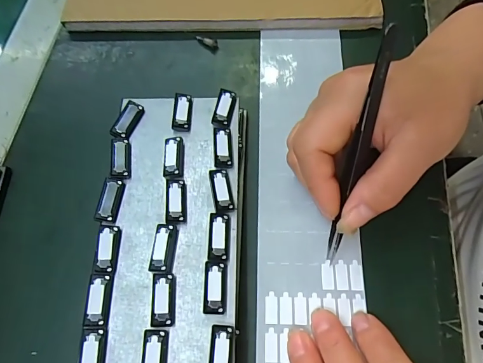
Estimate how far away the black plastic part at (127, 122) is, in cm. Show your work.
Edge pixels: (136, 103), (115, 137)
Physical size ≈ 2.6 cm
Size in pixels = √((136 - 115)² + (137 - 103)²) = 40 px
Focal length ≈ 370 px
Distance from the camera = focal length · physical size / size in pixels = 370 · 2.6 / 40 = 24.1 cm
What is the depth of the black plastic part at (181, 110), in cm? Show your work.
Edge pixels: (184, 94), (180, 131)
Physical size ≈ 2.5 cm
Size in pixels = √((184 - 180)² + (131 - 94)²) = 37 px
Distance from the camera = focal length · physical size / size in pixels = 370 · 2.5 / 37 = 25.0 cm
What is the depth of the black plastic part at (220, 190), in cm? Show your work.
Edge pixels: (217, 169), (225, 211)
Physical size ≈ 2.5 cm
Size in pixels = √((225 - 217)² + (211 - 169)²) = 43 px
Distance from the camera = focal length · physical size / size in pixels = 370 · 2.5 / 43 = 21.5 cm
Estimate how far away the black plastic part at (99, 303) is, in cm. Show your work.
Edge pixels: (102, 274), (95, 326)
Physical size ≈ 2.8 cm
Size in pixels = √((102 - 95)² + (326 - 274)²) = 52 px
Distance from the camera = focal length · physical size / size in pixels = 370 · 2.8 / 52 = 19.9 cm
